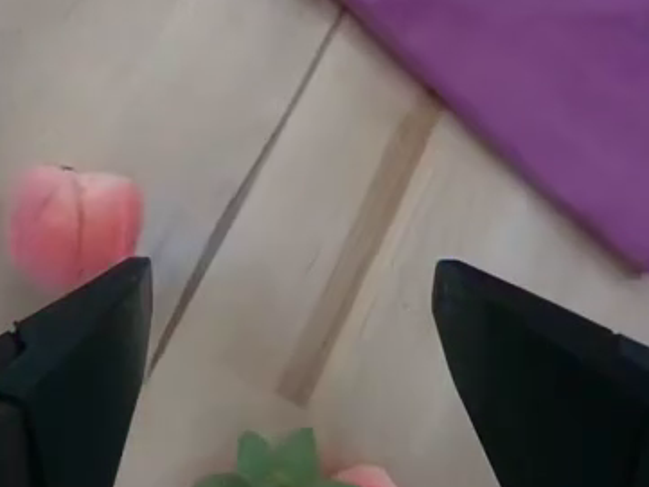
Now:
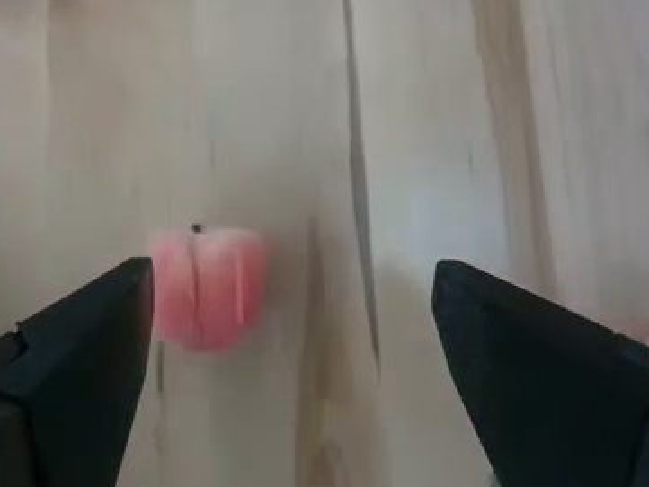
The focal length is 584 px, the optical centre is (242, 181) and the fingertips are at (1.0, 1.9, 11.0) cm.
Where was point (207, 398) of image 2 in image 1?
out of view
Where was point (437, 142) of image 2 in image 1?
[299, 233]
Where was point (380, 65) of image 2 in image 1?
[296, 148]
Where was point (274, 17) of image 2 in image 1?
[245, 50]
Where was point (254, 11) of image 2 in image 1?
[233, 33]
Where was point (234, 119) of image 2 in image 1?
[160, 102]
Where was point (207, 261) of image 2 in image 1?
[95, 202]
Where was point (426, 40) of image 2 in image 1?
[339, 155]
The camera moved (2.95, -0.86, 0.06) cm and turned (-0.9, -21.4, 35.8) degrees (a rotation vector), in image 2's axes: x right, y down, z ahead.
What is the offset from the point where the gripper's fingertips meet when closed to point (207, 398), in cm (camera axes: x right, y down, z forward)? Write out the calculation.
In image 1: out of view, so can't triangulate
Depth by eye ≈ 15.7 cm
Right of the camera = (x - centre x) · depth / focal length = (207 - 242) · 15.7 / 584 = -0.9 cm
Down from the camera = (y - centre y) · depth / focal length = (398 - 181) · 15.7 / 584 = 5.8 cm
From the fingertips = (right, down, depth) - fingertips = (-0.9, 5.8, 15.7) - (1.0, 1.9, 11.0) = (-1.9, 3.9, 4.7) cm
Is that point where the fingertips would close? no
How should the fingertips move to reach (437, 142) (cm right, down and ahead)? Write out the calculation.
In image 1: (299, 233)
Lens distortion: small
Without the rotation = (299, 233) rotated by (0.9, 21.4, -35.8) degrees = (544, 110)
Disparity in x = 544 - 437 = 107 px
Pixels from centre = 544 - 242 = 302 px
Depth = (focal length · move right - pixels from centre · move ahead) / disparity = (584 · 2.95 - 302 · 0.06) / 107 = (1722.8 - 18.12) / 107 = 1704.68 / 107 = 15.9 cm
Right of the camera = (x - centre x) · depth / focal length = (437 - 242) · 15.9 / 584 = 5.3 cm
Down from the camera = (y - centre y) · depth / focal length = (142 - 181) · 15.9 / 584 = -1.1 cm
From the fingertips = (right, down, depth) - fingertips = (5.3, -1.1, 15.9) - (1.0, 1.9, 11.0) = (4.3, -3.0, 4.9) cm
Is that point where the fingertips would close? no
